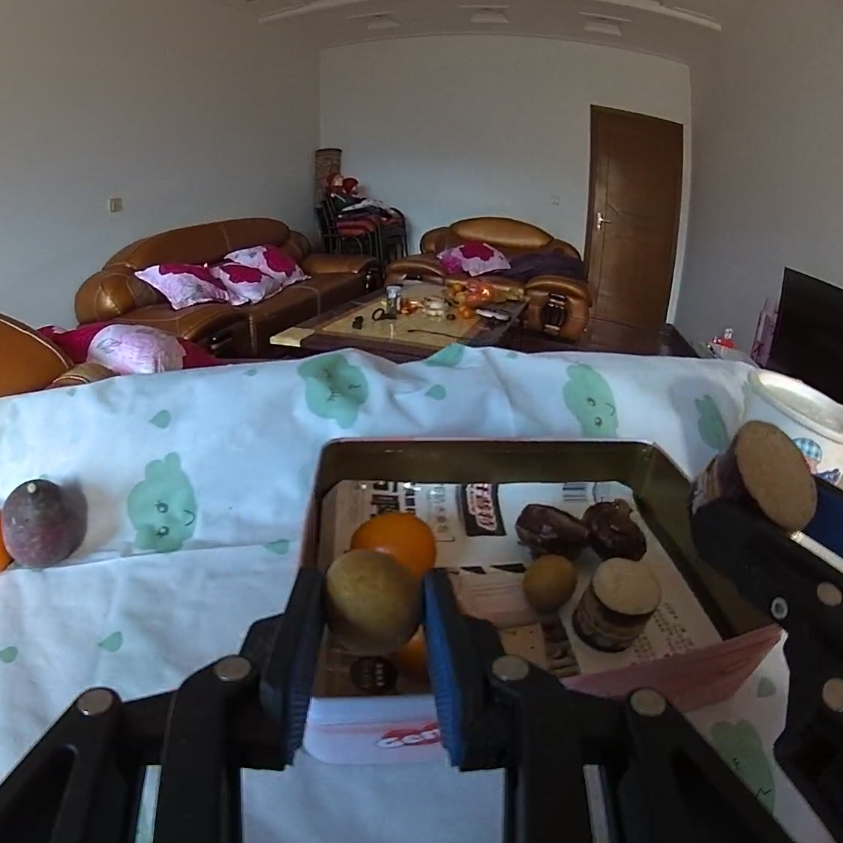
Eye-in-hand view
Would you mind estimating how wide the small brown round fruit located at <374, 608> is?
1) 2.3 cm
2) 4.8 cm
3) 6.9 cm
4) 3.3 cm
1
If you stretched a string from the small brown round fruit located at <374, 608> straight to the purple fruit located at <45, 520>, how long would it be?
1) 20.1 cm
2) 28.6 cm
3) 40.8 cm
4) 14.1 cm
1
